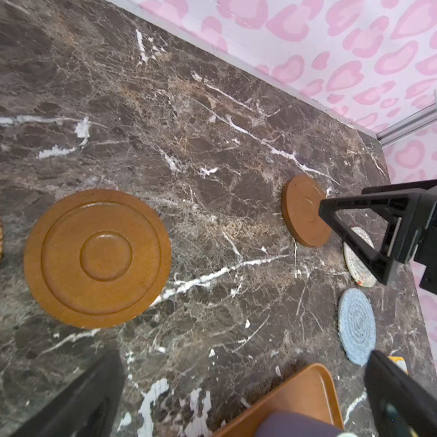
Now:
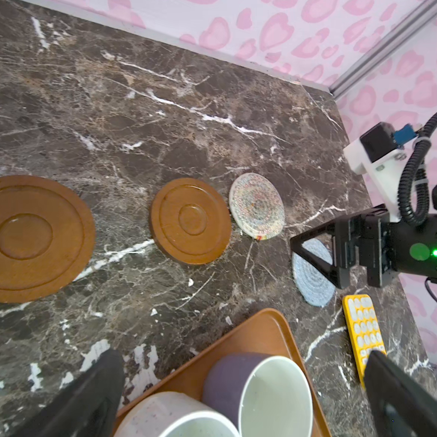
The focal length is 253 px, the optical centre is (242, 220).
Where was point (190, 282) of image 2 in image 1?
[247, 323]
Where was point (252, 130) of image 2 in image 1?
[312, 169]
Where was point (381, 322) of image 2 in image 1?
hidden
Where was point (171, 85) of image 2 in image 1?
[247, 114]
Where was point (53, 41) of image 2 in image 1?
[152, 56]
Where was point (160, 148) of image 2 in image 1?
[232, 177]
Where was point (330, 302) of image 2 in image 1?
[368, 362]
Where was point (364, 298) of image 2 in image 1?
[399, 361]
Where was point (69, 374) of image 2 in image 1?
[127, 414]
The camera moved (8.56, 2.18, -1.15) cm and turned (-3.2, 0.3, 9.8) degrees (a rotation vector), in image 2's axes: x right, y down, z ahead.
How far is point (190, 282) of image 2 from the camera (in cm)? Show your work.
Match in image 1: (247, 323)
Lens distortion: small, but non-square pixels can throw off triangulation
Estimated depth ≈ 31.1 cm
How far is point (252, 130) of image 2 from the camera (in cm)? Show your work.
Match in image 1: (312, 169)
Lens distortion: small, but non-square pixels can throw off triangulation
Estimated depth ≈ 45.4 cm
